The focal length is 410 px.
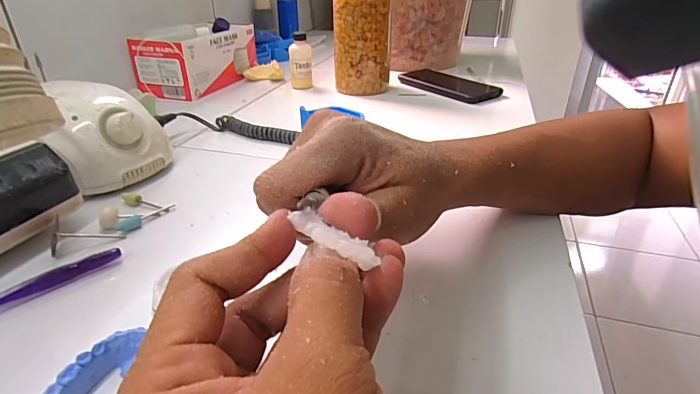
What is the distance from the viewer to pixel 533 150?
0.973ft

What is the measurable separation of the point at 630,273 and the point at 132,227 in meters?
2.520

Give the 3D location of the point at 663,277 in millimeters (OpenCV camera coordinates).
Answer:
(1595, 411, 2131)

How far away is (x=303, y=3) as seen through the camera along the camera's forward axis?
121.2 centimetres

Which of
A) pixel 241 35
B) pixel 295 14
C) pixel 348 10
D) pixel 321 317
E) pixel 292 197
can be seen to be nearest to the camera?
pixel 321 317

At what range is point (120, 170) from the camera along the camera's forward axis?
0.368 m

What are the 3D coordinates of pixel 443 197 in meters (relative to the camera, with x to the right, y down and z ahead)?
(0.055, 0.000, 0.241)

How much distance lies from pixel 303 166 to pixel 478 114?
43.7 centimetres

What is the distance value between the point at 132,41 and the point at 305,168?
55.7 centimetres

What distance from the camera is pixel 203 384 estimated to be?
0.118 metres

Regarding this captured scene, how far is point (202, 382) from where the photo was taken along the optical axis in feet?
0.389

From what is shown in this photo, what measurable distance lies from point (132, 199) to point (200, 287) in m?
0.256

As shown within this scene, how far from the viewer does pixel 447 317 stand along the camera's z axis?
0.247m

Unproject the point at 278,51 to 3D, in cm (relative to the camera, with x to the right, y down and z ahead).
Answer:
(-15.0, -30.4, 85.6)

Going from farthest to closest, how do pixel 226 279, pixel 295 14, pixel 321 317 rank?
pixel 295 14 > pixel 226 279 > pixel 321 317

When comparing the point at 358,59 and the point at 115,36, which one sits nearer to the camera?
the point at 358,59

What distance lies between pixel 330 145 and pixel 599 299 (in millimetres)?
2477

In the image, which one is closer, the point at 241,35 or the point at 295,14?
the point at 241,35

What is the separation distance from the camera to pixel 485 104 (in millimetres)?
607

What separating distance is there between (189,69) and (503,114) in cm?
45.8

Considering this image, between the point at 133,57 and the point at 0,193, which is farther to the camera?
the point at 133,57

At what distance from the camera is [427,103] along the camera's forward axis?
618mm

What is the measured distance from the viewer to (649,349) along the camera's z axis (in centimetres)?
163.8
